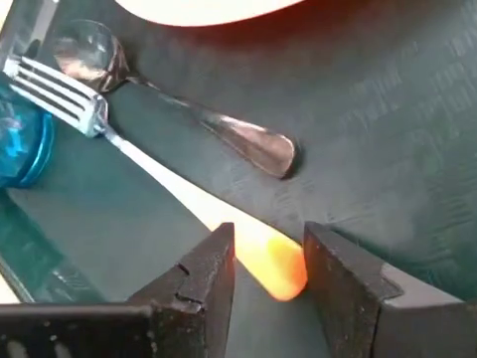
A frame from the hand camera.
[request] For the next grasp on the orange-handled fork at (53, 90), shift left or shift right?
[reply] left
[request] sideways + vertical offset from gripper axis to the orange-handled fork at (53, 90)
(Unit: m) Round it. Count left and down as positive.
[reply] +0.12, -0.04
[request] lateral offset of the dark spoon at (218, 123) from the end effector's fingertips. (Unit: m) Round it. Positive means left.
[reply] +0.02
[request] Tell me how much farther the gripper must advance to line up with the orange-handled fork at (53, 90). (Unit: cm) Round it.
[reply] 10
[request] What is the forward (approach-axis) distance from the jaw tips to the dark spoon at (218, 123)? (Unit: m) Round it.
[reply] 0.05
